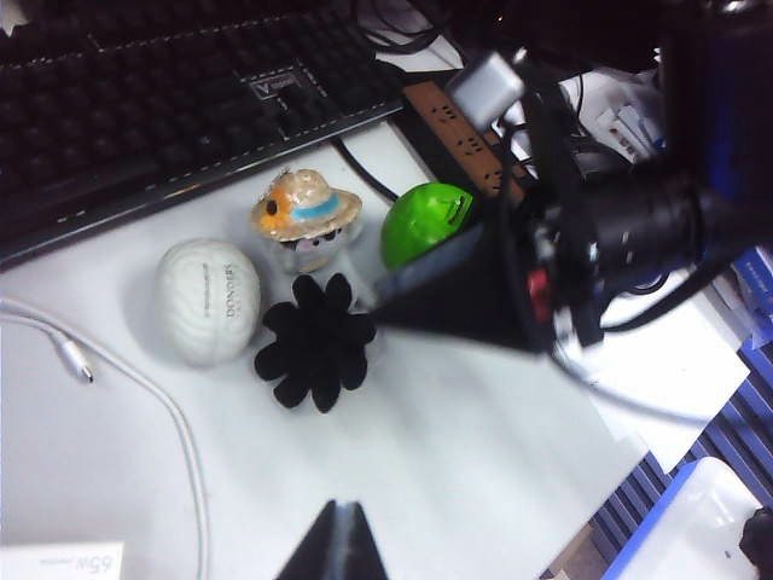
Operator: Give the 3D coordinates of the straw hat relative to the camera origin, in cm, with the axis convention x right, y down, z forward.
Robot: (-6.2, -5.3, 34.9)
Operator: Output the position of the brown power strip relative to the camera: x, y, z in cm, axes x right, y down, z forward.
Robot: (6.6, -13.3, 50.6)
